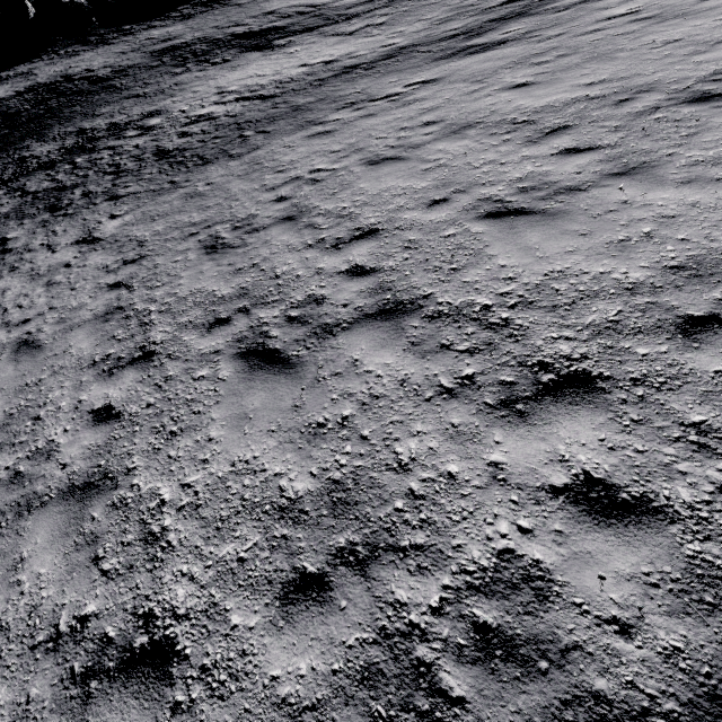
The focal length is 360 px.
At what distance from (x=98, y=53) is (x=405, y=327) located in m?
47.9

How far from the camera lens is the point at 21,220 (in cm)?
1415

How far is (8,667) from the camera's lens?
3102 mm

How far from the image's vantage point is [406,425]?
11.4ft

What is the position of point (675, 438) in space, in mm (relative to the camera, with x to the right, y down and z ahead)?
(2366, 582, 2719)

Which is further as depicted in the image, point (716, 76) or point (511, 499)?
point (716, 76)

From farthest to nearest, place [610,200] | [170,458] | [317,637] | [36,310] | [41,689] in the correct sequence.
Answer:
[36,310], [610,200], [170,458], [41,689], [317,637]

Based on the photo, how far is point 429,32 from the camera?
16.7 m

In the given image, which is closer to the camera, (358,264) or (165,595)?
(165,595)

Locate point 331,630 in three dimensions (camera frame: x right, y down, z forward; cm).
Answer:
(-21, 192, 258)

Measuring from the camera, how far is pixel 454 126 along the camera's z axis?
8.20m

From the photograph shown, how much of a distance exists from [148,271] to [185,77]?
2430 centimetres

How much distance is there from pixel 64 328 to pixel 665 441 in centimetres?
943

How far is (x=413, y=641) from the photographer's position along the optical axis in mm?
2398

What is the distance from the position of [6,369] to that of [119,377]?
3259mm

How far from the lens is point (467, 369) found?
3.70 metres

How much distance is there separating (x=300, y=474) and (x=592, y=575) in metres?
2.39

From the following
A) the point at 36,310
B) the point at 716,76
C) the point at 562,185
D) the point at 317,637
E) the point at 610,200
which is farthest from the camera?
the point at 36,310

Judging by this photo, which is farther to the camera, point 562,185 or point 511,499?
point 562,185

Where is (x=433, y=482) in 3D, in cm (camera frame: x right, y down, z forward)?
(61, 102, 304)

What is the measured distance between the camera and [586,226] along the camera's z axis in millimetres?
4617

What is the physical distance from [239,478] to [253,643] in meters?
1.40

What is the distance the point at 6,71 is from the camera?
36.6 meters
